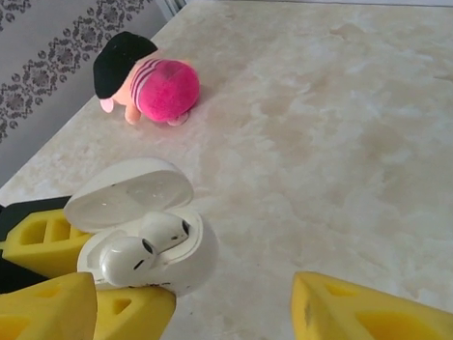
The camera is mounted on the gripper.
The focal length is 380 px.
Splitting the photo down the middle, which half would be safe to throw away if the part of the white oval plastic charging case located at (131, 187) is needed, left or right? Answer: right
Once the photo is flipped top to bottom, which side of the frame holds the pink soft toy, right or left? Answer: left
If this were one lens of a stereo pair, which would show the smaller disparity between left and right images: the pink soft toy or the white earbud located at (127, 257)? Answer: the pink soft toy
For an observer way out past the white earbud located at (127, 257) and the pink soft toy, facing the camera, which would be the foreground object, the pink soft toy or the white earbud located at (127, 257)? Answer: the pink soft toy
Suppose a fan blew on the white oval plastic charging case located at (131, 187) from the side that faces away from the centre of the picture. Which way would it get pushed, right or left? Answer: right
If a curtain were drawn across the photo starting from the left edge, would the white earbud located at (127, 257) be hidden before the centre is? Answer: yes
